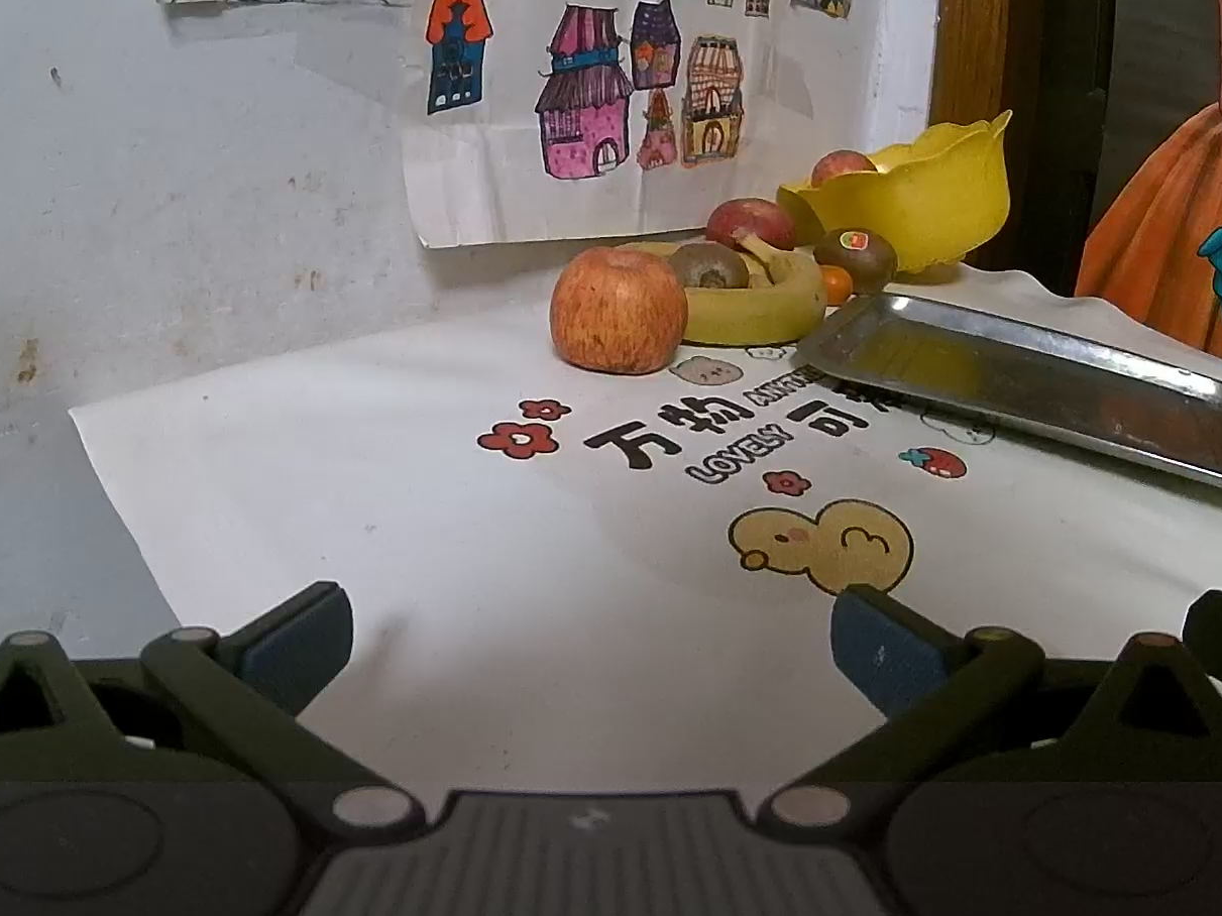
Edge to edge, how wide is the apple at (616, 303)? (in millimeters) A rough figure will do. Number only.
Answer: 67
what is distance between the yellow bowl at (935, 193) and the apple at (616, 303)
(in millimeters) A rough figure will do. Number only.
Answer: 334
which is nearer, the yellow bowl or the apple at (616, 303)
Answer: apple
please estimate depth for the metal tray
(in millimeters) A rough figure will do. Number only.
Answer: 412
